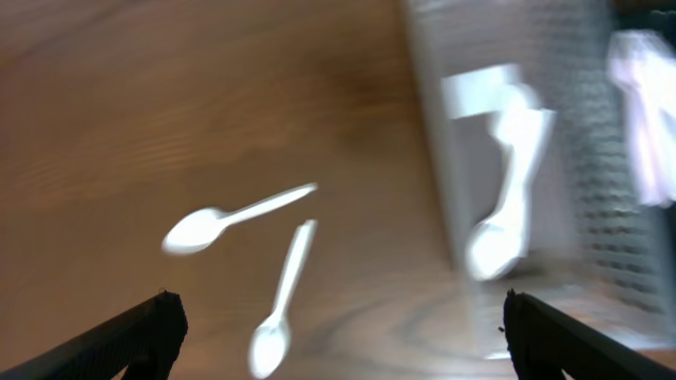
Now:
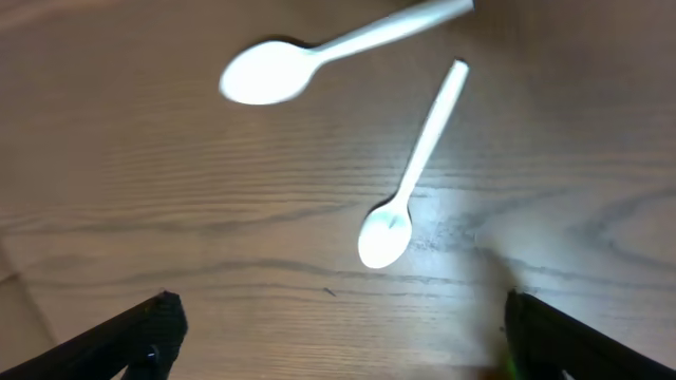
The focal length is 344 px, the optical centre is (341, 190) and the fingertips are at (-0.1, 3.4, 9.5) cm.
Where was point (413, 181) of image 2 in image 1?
[283, 301]
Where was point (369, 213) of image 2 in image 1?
[254, 329]
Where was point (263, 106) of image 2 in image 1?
[187, 255]
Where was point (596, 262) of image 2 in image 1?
[414, 356]
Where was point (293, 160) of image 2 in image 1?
[204, 293]
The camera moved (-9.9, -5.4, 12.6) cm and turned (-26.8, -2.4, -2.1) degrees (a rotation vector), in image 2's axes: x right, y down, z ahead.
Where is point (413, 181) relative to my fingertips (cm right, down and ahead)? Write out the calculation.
In image 1: (283, 301)
Lens distortion: small
With the camera's turn undone = (283, 301) rotated by (26.8, 2.4, 2.1) degrees = (299, 134)
Parallax in x = 299 - 413 = -114 px
Pixels from centre = 299 - 341 = -42 px
Depth = (focal length × move right - pixels from centre × move ahead) / parallax = (344 × (-9.9) - (-42) × 12.6) / (-114) = (-3405.6 - (-529.2)) / (-114) = -2876.4 / (-114) = 25.2 cm
Right of the camera = (x - centre x) × depth / focal length = (413 - 341) × 25.2 / 344 = 5.3 cm
Down from the camera = (y - centre y) × depth / focal length = (181 - 190) × 25.2 / 344 = -0.7 cm
From the fingertips = (right, down, depth) - fingertips = (5.3, -0.7, 25.2) - (-0.1, 3.4, 9.5) = (5.4, -4.1, 15.7) cm
Is that point where the fingertips would close? no
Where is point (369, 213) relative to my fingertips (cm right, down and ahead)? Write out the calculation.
In image 1: (254, 329)
Lens distortion: small
With the camera's turn undone = (254, 329) rotated by (26.8, 2.4, 2.1) degrees = (273, 158)
Parallax in x = 273 - 369 = -96 px
Pixels from centre = 273 - 341 = -68 px
Depth = (focal length × move right - pixels from centre × move ahead) / parallax = (344 × (-9.9) - (-68) × 12.6) / (-96) = (-3405.6 - (-856.8)) / (-96) = -2548.8 / (-96) = 26.6 cm
Right of the camera = (x - centre x) × depth / focal length = (369 - 341) × 26.6 / 344 = 2.2 cm
Down from the camera = (y - centre y) × depth / focal length = (213 - 190) × 26.6 / 344 = 1.8 cm
From the fingertips = (right, down, depth) - fingertips = (2.2, 1.8, 26.6) - (-0.1, 3.4, 9.5) = (2.3, -1.6, 17.1) cm
Is that point where the fingertips would close? no
